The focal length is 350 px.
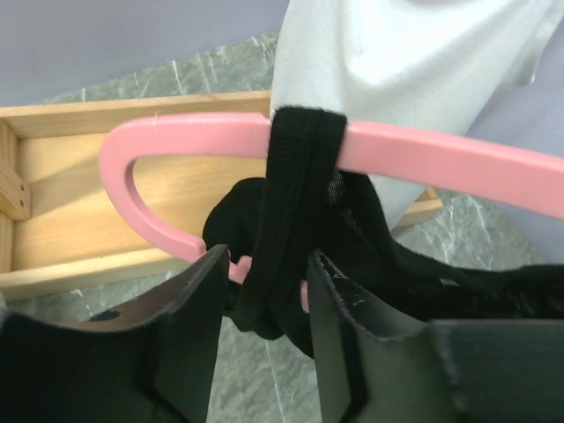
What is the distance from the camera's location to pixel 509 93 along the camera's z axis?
0.517 m

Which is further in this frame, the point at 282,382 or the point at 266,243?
the point at 282,382

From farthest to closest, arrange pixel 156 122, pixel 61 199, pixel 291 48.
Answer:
1. pixel 61 199
2. pixel 291 48
3. pixel 156 122

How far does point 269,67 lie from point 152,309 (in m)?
0.613

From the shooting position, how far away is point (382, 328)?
3.9 centimetres

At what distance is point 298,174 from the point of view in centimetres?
12.1

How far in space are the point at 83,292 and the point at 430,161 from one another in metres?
0.423

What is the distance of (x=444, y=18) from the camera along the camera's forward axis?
257mm

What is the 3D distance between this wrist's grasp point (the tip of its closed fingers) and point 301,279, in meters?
0.024

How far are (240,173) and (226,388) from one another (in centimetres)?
28.4

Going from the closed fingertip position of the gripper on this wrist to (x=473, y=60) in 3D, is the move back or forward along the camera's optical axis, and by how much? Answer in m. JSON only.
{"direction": "forward", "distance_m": 0.103}

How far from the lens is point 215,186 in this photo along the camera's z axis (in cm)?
49.1

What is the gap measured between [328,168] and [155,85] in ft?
1.732

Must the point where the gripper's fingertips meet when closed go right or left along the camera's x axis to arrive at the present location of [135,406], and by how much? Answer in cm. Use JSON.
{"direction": "left", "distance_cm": 2.1}

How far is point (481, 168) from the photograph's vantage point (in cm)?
10.1

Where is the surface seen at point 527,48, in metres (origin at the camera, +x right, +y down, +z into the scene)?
(0.163, -0.110, 0.226)

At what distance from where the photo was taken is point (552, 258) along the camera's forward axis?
0.559m

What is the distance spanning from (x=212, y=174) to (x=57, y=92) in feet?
0.885

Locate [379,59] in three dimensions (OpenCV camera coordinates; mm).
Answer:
(92, -144, 319)

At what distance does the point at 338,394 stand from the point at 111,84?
60.3cm

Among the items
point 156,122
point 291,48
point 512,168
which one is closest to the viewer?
point 512,168

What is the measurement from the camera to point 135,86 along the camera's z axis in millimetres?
548

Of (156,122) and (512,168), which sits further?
(156,122)

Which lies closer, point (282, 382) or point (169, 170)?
point (282, 382)

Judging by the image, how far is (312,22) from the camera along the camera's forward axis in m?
0.344

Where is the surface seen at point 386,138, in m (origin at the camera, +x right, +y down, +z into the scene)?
(0.033, -0.023, 0.107)

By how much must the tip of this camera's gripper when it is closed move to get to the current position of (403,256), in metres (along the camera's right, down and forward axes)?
(0.063, 0.003, 0.012)
